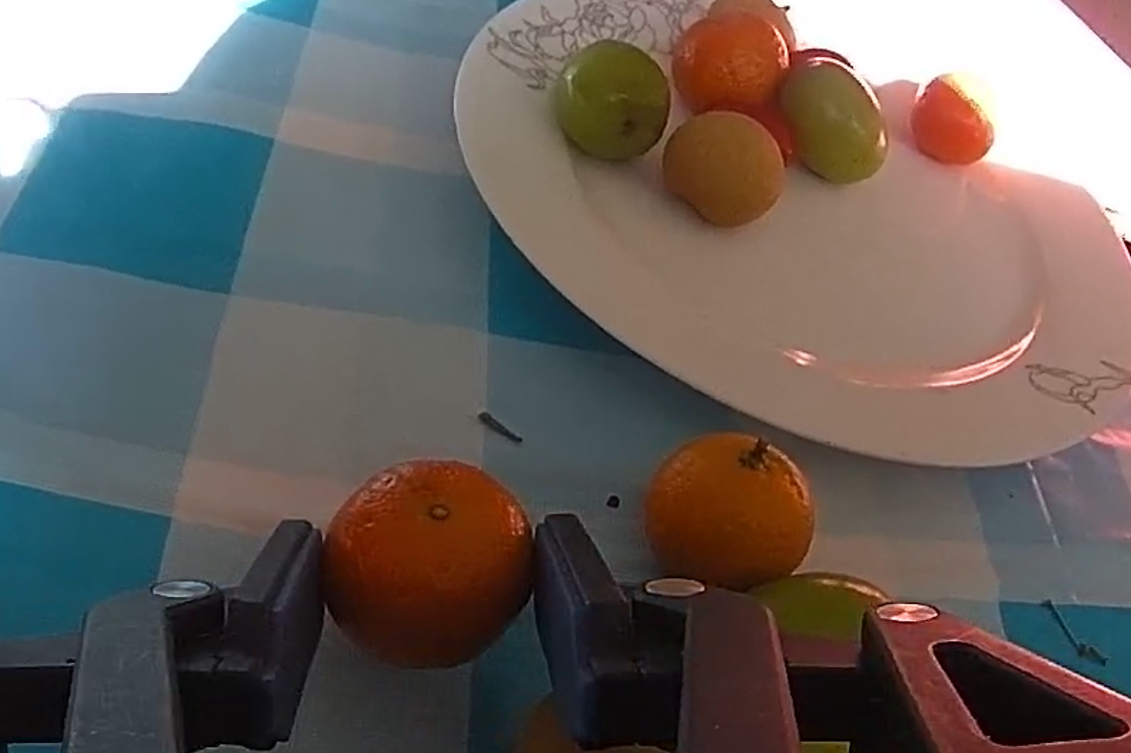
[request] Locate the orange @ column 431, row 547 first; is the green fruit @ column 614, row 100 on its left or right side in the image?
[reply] right
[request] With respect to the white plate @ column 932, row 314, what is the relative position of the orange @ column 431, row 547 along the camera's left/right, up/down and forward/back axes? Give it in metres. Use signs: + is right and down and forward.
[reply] -0.127, 0.026, -0.120
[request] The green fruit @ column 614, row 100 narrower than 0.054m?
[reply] Yes.
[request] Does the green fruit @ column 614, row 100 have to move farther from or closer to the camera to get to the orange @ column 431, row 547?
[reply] closer
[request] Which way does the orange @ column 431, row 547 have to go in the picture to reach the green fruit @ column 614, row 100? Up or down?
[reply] up
